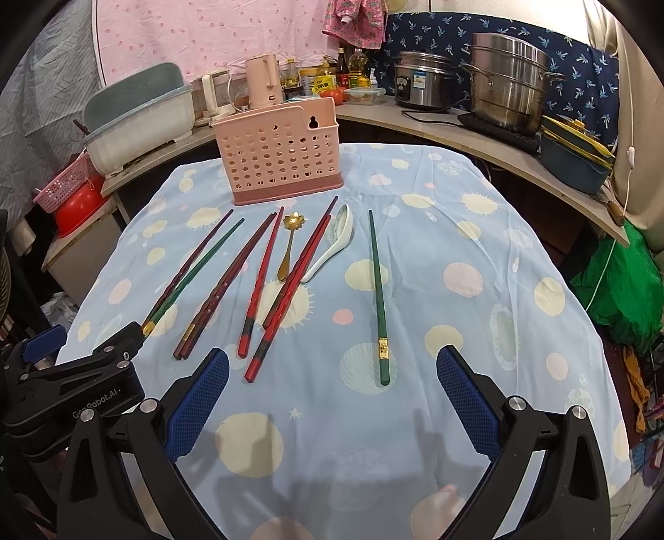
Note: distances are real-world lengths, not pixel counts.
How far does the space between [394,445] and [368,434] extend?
21mm

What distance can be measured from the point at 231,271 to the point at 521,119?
2.815 ft

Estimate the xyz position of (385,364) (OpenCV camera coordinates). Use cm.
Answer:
(4.1, 6.7, 19.4)

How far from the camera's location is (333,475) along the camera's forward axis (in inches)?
5.41

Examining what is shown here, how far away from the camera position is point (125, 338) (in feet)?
0.379

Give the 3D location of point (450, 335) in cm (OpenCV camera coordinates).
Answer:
(10.3, 5.0, 20.8)

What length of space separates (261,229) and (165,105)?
65.4 centimetres

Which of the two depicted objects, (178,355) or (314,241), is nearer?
(178,355)

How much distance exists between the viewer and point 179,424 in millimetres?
61

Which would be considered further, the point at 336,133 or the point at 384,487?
the point at 336,133

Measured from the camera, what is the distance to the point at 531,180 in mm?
424

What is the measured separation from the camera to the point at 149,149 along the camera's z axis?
0.592 meters

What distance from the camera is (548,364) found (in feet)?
0.544

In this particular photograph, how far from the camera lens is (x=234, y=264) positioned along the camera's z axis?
28.7cm

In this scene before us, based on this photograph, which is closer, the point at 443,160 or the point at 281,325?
the point at 281,325

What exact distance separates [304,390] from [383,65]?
156.7cm

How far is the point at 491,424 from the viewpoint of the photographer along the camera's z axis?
6.0 centimetres

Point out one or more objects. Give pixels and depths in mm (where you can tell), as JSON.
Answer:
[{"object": "rice cooker", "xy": [421, 85], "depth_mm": 730}, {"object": "pink perforated utensil holder", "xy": [280, 160], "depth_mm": 352}, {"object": "lone green chopstick", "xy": [378, 299], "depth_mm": 243}, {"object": "counter", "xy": [443, 131], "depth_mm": 606}, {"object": "gold spoon", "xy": [289, 245], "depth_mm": 310}, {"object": "green bag", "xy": [618, 286]}]
